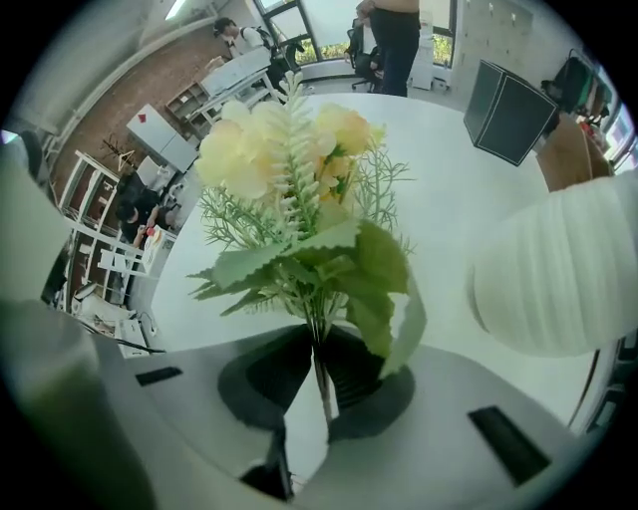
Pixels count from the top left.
1. Can you tell how far the point at x=177, y=240 is from the camera (inches)?
8.5 inches
2. Compute the depth of the point at x=454, y=200 in camera coordinates. Measure in inches.
5.6 inches
3. Quick one: depth of the point at x=191, y=156 (inches)?
82.8 inches
4. Report the point-to-point distance between the point at x=177, y=240 and the point at x=454, y=200. Measure in inches.
17.0 inches
